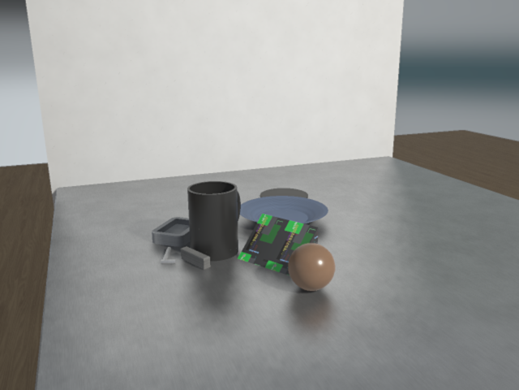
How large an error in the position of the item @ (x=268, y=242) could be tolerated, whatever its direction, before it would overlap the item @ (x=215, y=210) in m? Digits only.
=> 0.009
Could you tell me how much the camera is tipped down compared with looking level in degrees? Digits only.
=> 17
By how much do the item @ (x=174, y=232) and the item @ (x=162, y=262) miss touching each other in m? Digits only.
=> 0.014
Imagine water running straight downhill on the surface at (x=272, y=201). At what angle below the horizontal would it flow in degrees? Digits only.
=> 25
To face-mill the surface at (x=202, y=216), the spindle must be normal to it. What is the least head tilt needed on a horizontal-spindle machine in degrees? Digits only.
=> 0
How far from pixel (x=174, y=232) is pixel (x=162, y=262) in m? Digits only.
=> 0.100
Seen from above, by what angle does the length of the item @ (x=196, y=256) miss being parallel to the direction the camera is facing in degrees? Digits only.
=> 45
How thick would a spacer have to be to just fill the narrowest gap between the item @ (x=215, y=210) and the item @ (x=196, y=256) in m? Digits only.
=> 0.006
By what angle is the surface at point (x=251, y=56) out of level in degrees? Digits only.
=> 90
